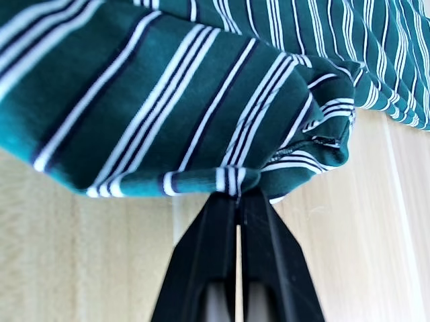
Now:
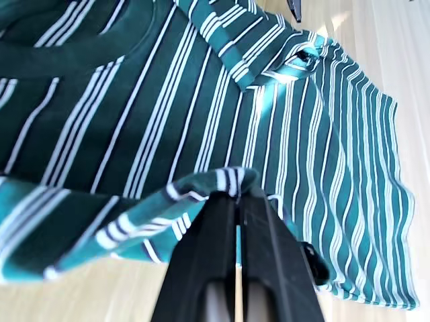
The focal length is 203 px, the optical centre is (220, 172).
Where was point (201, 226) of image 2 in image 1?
on the gripper
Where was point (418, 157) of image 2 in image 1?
out of view
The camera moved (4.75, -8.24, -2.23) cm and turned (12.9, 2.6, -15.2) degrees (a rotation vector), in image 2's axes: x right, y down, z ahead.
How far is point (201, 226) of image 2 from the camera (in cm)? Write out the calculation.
Match in image 1: it moves with the camera, so can't triangulate
Estimated depth ≈ 6.7 cm
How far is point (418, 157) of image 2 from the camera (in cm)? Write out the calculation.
Match in image 1: out of view, so can't triangulate
Estimated depth ≈ 36.8 cm
